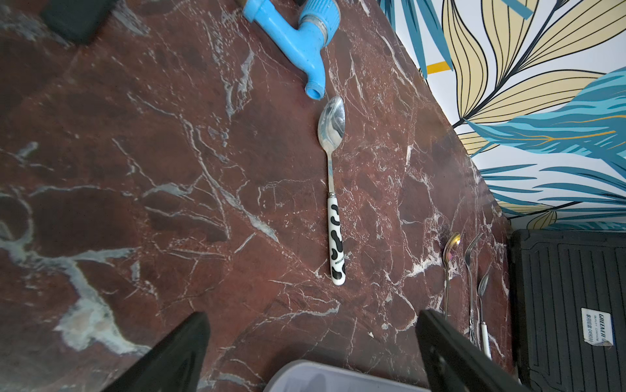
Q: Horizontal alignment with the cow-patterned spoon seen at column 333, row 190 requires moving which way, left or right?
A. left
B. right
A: B. right
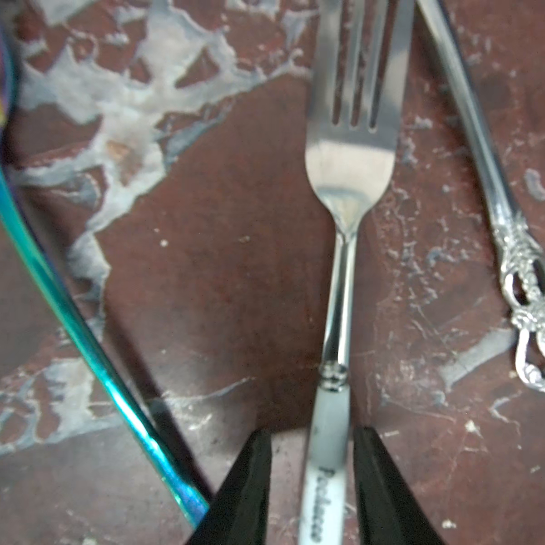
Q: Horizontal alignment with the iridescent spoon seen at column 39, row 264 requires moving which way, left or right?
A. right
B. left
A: B. left
